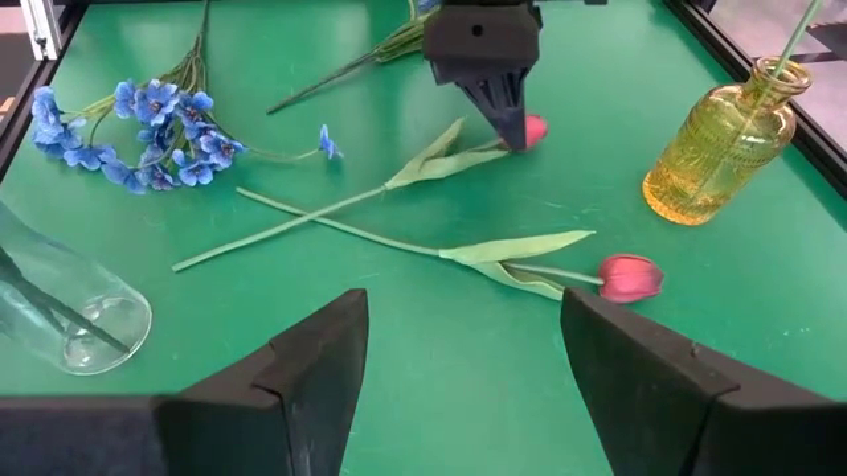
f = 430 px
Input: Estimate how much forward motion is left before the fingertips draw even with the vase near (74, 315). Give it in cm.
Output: approx. 11.1 centimetres
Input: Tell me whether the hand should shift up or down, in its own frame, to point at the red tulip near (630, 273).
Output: down
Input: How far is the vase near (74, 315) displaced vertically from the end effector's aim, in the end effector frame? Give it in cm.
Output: down 6.9 centimetres
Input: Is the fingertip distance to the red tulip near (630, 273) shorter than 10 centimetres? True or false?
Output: false
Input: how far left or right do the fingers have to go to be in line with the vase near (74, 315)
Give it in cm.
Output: left 20.4 centimetres
